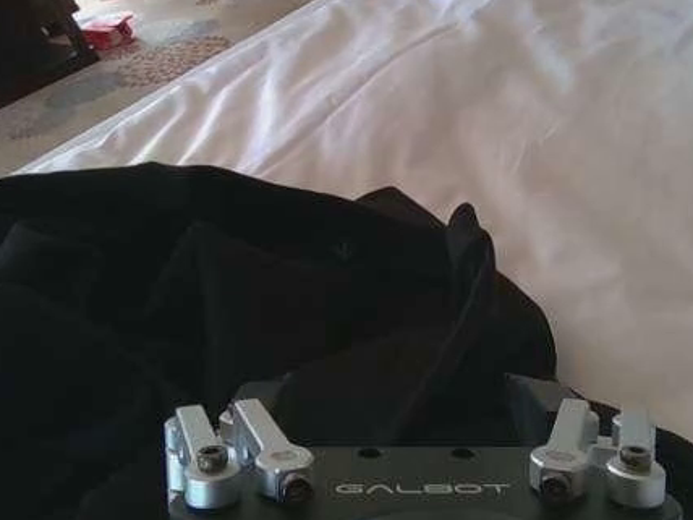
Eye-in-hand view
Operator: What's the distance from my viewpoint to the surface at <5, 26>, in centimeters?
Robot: 300.0 cm.
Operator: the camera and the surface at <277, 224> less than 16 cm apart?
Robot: No.
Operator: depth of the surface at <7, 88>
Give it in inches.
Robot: 114.9 in.
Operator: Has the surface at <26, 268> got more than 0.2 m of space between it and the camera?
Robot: Yes.
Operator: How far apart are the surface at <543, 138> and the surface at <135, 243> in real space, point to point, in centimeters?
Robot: 28.2 cm.
